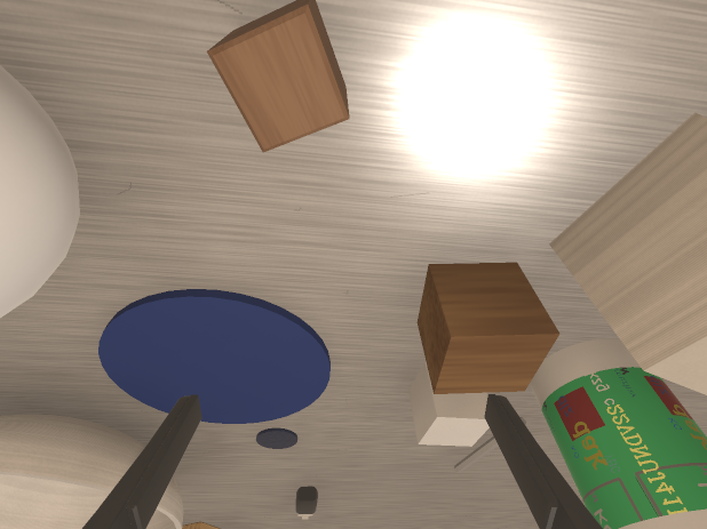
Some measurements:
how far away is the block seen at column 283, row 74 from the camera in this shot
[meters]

0.07m.

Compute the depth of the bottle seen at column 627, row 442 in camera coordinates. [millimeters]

136mm.

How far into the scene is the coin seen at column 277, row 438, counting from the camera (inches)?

8in.

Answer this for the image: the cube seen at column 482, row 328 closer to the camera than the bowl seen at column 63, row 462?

Yep.

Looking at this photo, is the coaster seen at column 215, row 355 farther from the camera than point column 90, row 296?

Yep.

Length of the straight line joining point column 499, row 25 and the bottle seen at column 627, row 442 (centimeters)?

15cm.

